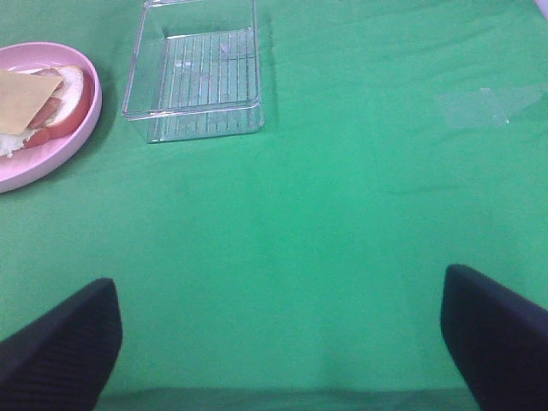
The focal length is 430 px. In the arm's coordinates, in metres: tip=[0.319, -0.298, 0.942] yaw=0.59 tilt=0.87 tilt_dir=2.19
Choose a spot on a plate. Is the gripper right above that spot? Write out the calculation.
Plate: at (29, 164)
Going straight down, the gripper lands at: (276, 377)
Error right in the picture ≈ -0.243 m
Error up in the picture ≈ 0.198 m
Picture right, in the arm's axes = (cos(yaw), sin(yaw)) = (cos(0.59), sin(0.59)) = (0.831, 0.556)
Picture up, in the arm's axes = (-sin(yaw), cos(yaw)) = (-0.556, 0.831)
Move = error right · picture right + error up · picture up = -0.243 · (0.831, 0.556) + 0.198 · (-0.556, 0.831) = (-0.312, 0.029) m
Goal = tip + move = (0.319, -0.298) + (-0.312, 0.029) = (0.007, -0.269) m
Distance to move = √((-0.312)² + 0.029²) = 0.313 m
Lined up (within 0.02 m)? 0.313 ≥ 0.02, so no
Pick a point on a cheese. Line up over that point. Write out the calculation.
Cheese: at (23, 92)
Going straight down, the gripper lands at: (276, 377)
Error right in the picture ≈ -0.262 m
Error up in the picture ≈ 0.275 m
Picture right, in the arm's axes = (cos(yaw), sin(yaw)) = (cos(0.59), sin(0.59)) = (0.831, 0.556)
Picture up, in the arm's axes = (-sin(yaw), cos(yaw)) = (-0.556, 0.831)
Move = error right · picture right + error up · picture up = -0.262 · (0.831, 0.556) + 0.275 · (-0.556, 0.831) = (-0.371, 0.083) m
Goal = tip + move = (0.319, -0.298) + (-0.371, 0.083) = (-0.052, -0.215) m
Distance to move = √((-0.371)² + 0.083²) = 0.380 m
Lined up before moving (within 0.02 m)? 0.380 ≥ 0.02, so no
